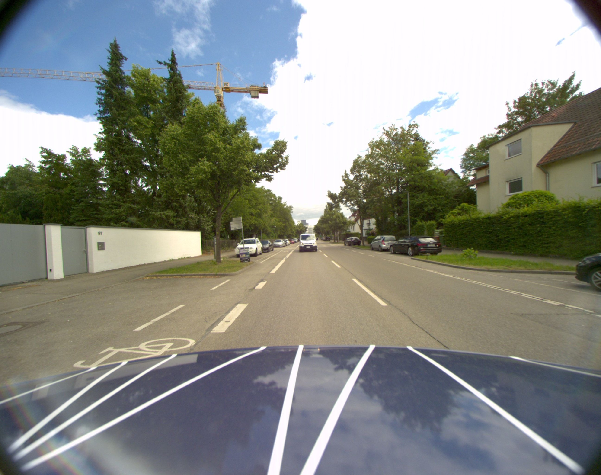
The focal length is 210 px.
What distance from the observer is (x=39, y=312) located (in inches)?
213

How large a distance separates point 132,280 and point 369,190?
25.3 m

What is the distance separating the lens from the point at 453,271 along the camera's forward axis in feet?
30.2

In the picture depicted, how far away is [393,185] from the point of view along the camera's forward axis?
26.7 meters

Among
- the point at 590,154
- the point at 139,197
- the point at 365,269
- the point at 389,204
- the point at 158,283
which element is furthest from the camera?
the point at 389,204

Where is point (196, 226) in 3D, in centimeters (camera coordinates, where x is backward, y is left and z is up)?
(-2111, 1055, 128)

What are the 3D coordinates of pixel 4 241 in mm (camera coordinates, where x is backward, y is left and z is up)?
(-7187, 10132, -58)

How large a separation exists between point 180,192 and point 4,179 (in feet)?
67.8

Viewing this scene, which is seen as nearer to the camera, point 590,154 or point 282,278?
point 282,278

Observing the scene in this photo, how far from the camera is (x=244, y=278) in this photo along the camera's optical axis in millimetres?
8999

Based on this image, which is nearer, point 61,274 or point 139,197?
point 61,274

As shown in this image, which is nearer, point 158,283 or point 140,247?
point 158,283

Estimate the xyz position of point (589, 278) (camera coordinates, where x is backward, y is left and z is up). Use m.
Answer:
(-5.32, -7.26, -0.98)

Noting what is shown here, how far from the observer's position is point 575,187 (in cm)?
1305

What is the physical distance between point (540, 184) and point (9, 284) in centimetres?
2796

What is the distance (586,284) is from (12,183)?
34909 mm

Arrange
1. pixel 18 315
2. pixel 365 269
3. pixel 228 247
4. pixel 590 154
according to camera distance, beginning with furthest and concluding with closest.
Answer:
1. pixel 228 247
2. pixel 590 154
3. pixel 365 269
4. pixel 18 315

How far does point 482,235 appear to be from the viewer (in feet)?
46.1

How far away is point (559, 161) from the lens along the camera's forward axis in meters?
13.3

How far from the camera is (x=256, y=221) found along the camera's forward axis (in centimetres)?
3476

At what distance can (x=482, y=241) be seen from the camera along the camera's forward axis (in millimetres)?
14060

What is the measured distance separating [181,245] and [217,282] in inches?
429

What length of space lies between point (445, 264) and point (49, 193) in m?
31.7
